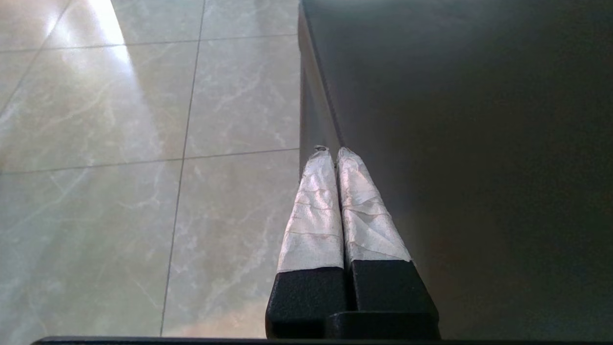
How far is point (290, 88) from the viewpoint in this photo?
3.599 feet

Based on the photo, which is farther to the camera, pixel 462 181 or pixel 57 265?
pixel 57 265

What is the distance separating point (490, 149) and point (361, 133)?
10.1cm

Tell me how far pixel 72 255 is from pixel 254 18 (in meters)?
1.122

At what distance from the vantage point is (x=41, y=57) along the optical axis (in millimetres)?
1184

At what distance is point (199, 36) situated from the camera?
4.220 feet

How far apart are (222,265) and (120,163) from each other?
0.440 m

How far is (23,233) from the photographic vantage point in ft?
2.502

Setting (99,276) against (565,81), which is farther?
(99,276)

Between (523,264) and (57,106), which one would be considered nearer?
(523,264)

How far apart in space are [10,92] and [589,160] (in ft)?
4.905

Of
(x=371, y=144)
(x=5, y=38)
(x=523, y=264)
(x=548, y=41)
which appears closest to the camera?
(x=523, y=264)

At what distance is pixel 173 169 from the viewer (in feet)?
2.898

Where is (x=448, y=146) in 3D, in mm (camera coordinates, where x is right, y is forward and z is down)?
(111, 246, -21)

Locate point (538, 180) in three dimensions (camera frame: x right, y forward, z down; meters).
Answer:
(0.170, 0.229, 0.006)

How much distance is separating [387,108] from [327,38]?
10.9 centimetres

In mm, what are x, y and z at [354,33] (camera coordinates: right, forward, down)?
(49, 325, -142)

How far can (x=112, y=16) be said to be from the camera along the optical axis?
1368mm

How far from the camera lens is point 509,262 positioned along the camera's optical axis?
0.191 m

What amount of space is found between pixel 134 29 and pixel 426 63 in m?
1.399

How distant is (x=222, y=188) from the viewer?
0.854 metres

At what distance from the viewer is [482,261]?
192mm

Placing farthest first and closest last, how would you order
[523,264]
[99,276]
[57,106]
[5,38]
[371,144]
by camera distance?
[5,38] > [57,106] > [99,276] > [371,144] > [523,264]
